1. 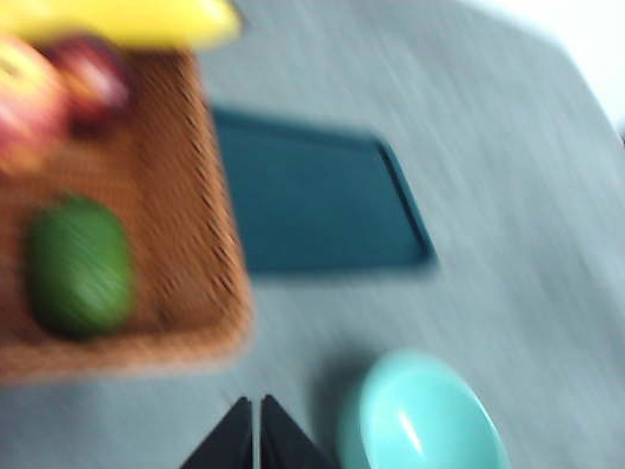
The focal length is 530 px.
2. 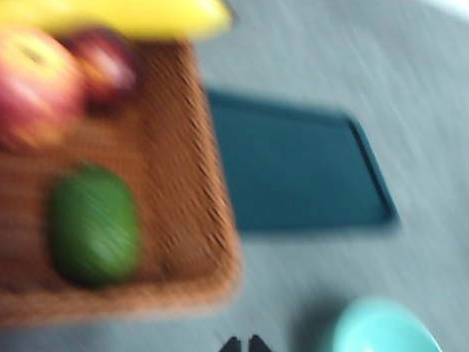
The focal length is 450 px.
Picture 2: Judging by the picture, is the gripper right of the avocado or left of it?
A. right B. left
A. right
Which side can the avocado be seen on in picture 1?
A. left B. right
A. left
